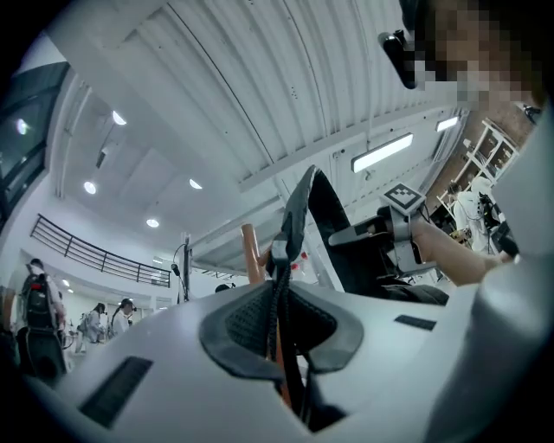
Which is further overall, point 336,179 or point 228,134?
point 336,179

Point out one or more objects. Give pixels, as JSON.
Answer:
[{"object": "dark strap", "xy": [298, 208]}]

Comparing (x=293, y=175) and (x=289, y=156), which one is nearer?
(x=289, y=156)

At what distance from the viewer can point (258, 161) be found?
132.6cm

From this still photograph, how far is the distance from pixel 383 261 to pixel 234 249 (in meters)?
0.590

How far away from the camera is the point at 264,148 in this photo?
1.224 metres

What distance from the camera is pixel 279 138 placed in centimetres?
117.7

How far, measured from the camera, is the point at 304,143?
129.4 cm

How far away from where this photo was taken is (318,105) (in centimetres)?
98.8

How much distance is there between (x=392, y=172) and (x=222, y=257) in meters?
3.403

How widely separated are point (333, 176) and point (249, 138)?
1.342 meters

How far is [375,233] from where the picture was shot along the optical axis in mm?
185

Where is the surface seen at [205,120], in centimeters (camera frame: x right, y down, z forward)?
(-57.8, -81.2, 83.6)

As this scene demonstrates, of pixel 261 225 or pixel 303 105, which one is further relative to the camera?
pixel 303 105

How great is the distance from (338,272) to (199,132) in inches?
51.96

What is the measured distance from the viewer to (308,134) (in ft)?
4.013

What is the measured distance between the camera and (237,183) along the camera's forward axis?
1.416 metres

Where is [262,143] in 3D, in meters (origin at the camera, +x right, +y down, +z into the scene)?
(-0.137, -0.759, 1.175)
